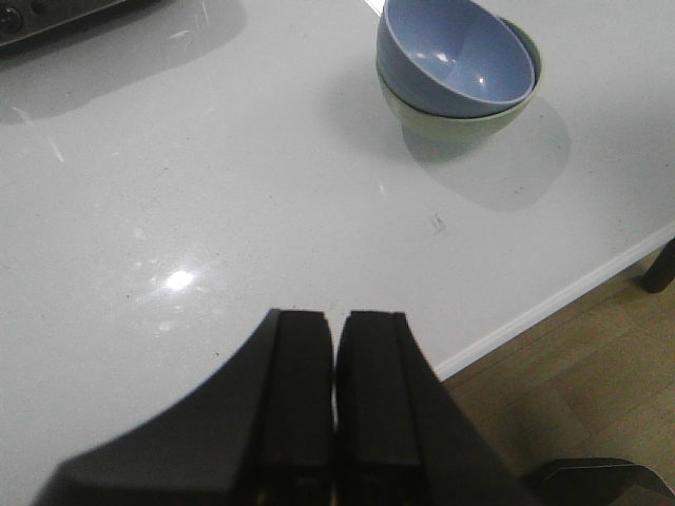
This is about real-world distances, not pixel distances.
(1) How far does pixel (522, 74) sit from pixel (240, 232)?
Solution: 26.2 cm
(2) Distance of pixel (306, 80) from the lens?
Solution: 49.8 cm
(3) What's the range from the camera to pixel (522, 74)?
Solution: 42.3 cm
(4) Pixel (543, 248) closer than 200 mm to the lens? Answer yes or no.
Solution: no
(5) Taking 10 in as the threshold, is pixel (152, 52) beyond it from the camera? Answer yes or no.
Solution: yes
